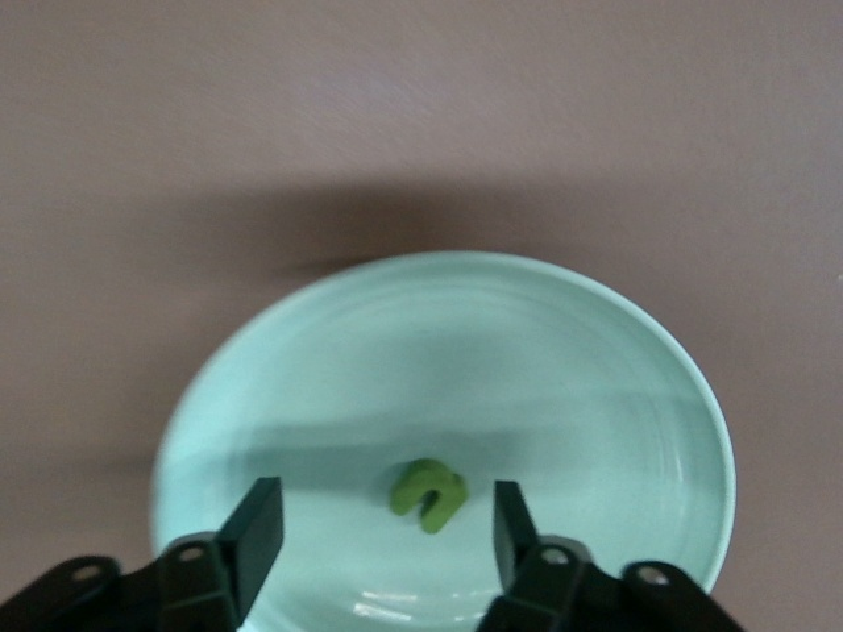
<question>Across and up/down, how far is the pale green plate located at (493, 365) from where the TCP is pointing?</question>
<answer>Right: 3.6 cm; up: 4.0 cm.</answer>
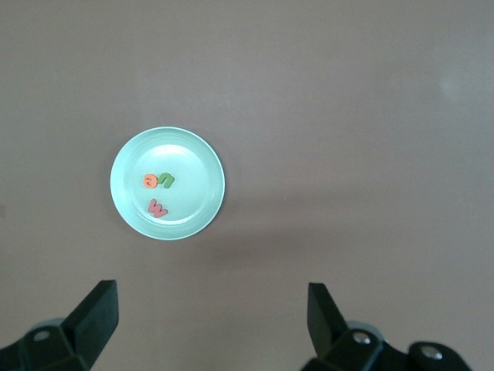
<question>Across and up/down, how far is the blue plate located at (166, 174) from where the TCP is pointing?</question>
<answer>Left: 11.1 cm; up: 0.5 cm.</answer>
